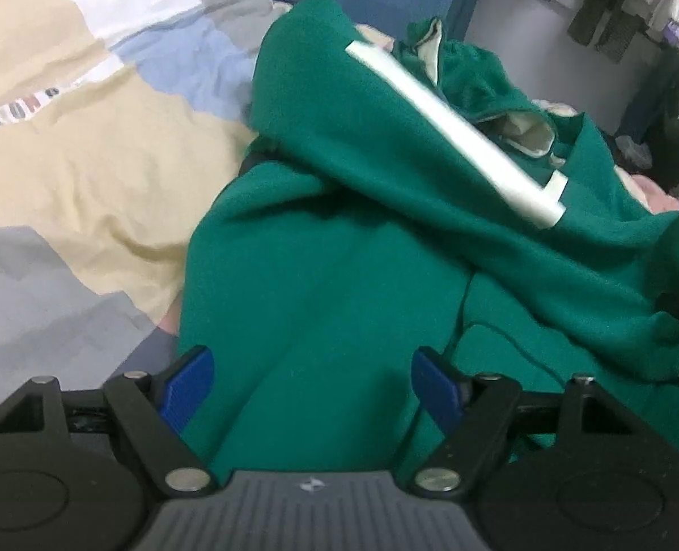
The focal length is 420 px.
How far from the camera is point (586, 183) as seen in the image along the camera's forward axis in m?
0.47

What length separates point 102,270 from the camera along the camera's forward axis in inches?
7.46

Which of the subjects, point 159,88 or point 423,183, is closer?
point 423,183

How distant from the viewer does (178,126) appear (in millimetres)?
319

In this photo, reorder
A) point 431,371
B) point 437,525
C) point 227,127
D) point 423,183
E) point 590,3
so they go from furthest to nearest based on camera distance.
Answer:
point 590,3 > point 227,127 > point 423,183 > point 431,371 > point 437,525

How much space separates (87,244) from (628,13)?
213.8 cm

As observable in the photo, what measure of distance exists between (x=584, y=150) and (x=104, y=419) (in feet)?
1.89

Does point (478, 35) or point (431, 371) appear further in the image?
point (478, 35)

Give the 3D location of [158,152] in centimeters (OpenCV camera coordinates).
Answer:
(-13.1, -8.9, 28.1)

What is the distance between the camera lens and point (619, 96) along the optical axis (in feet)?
6.51

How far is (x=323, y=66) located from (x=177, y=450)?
0.26 metres

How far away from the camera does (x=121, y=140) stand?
0.27m

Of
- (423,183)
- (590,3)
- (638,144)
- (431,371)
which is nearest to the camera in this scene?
(431,371)

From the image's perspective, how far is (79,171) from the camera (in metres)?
0.23

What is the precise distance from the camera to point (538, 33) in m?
1.90

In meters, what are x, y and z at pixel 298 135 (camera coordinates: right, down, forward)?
(-0.026, -0.090, 0.262)

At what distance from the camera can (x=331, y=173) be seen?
25.7 cm

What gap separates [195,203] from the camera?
0.26 m

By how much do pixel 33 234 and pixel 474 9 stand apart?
243.8 cm

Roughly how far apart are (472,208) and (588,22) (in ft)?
7.12

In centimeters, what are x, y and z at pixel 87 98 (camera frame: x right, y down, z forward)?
(-21.5, -15.0, 29.5)

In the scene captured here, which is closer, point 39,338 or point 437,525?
point 437,525

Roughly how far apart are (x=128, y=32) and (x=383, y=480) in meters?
0.48
